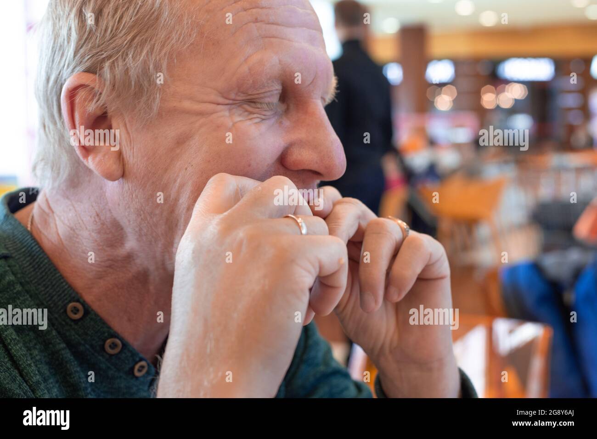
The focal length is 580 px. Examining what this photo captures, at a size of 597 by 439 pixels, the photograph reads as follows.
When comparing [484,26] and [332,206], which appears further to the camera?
[484,26]

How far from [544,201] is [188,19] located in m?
3.98

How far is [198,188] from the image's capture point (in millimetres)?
743

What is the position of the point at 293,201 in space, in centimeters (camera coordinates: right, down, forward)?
(-1, -2, 63)

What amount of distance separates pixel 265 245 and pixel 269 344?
10 cm

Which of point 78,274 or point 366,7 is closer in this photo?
point 78,274

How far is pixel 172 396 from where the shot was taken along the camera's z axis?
1.90ft

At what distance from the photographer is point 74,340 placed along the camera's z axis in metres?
0.80

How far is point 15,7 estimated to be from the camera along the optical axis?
1557 mm

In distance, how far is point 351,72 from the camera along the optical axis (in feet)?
5.90

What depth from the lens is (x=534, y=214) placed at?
4.08 m

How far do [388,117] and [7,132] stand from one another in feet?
4.98

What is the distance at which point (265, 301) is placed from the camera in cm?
56

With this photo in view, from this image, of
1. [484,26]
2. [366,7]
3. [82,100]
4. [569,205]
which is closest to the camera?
[82,100]

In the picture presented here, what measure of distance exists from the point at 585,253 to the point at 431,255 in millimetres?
2274

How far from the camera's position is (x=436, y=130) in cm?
1102

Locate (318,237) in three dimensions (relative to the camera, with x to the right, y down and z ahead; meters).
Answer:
(0.02, 0.02, 0.59)

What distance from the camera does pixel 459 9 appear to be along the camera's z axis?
1052cm

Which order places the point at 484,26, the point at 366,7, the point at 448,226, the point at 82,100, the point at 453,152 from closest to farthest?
the point at 82,100 → the point at 366,7 → the point at 448,226 → the point at 453,152 → the point at 484,26

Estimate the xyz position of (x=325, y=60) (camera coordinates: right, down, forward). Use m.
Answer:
(0.04, -0.21, 0.78)

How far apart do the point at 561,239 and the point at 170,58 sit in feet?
10.8

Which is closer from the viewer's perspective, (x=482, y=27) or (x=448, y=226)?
(x=448, y=226)

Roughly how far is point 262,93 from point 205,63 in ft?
0.27
